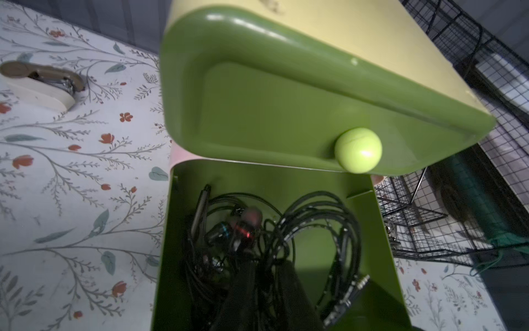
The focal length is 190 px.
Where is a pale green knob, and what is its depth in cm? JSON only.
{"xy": [359, 145], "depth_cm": 9.9}
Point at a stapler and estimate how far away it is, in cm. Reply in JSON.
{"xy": [45, 85], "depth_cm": 21.8}
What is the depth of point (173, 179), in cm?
12.6
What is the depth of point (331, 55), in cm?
6.5
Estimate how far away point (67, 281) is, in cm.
16.9
